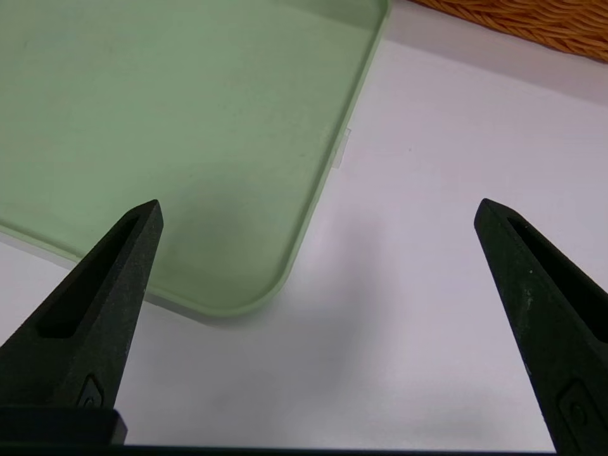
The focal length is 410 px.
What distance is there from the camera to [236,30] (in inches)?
11.11

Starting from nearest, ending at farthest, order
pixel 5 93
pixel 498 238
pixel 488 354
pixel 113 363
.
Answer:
pixel 113 363, pixel 498 238, pixel 488 354, pixel 5 93

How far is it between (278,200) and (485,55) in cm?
18.7

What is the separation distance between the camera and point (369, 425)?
19.0 cm

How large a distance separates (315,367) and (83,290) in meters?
0.14

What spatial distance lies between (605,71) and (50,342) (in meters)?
0.36

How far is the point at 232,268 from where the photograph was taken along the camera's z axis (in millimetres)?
213

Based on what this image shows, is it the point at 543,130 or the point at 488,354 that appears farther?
the point at 543,130

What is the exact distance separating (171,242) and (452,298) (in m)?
0.15

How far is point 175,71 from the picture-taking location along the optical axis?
0.26 m

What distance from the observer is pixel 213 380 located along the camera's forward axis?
192 mm

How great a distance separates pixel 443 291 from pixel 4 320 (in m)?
0.22

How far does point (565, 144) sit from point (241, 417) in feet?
0.83

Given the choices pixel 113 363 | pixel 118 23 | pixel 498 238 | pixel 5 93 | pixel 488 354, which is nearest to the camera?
pixel 113 363

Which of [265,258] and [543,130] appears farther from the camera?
[543,130]

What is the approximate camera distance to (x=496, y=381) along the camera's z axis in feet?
0.67

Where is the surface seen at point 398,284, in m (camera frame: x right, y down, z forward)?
(0.050, 0.030, 0.220)

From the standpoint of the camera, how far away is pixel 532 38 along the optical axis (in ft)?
0.98

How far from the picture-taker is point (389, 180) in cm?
24.6

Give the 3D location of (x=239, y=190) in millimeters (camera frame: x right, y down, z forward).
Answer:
(-37, -21, 232)

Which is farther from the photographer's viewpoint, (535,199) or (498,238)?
(535,199)

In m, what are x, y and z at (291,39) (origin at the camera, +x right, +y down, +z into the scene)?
(-0.009, -0.129, 0.282)

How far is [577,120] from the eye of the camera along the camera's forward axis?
276 mm
